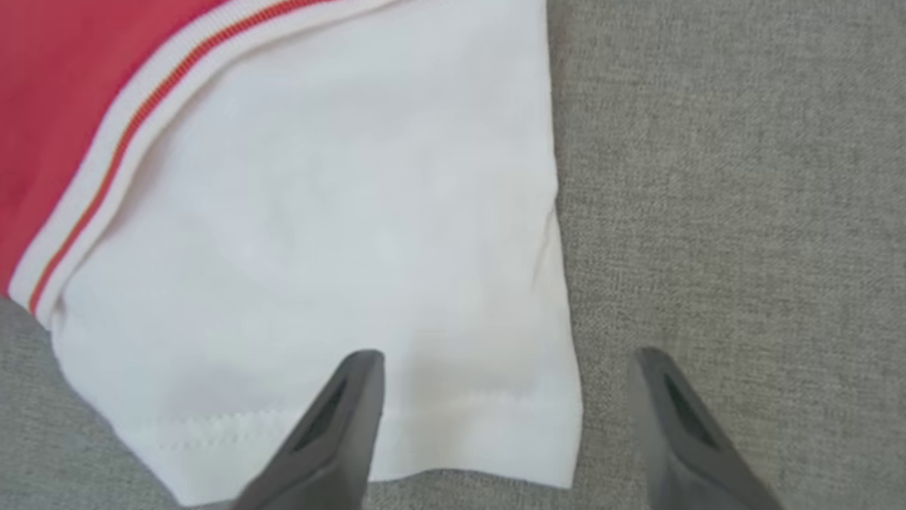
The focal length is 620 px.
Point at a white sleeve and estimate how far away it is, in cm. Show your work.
Pixel: (326, 229)
Endpoints: (91, 251), (557, 212)
Size in the image = √((557 - 91)² + (251 - 212)²) = 468 px
Physical size ≈ 10.5 cm
Depth = focal length × physical size / size in the image = 620 × 10.5 / 468 = 13.9 cm
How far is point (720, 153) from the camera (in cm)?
14.3
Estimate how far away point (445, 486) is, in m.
0.13
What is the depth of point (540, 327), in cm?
13.1
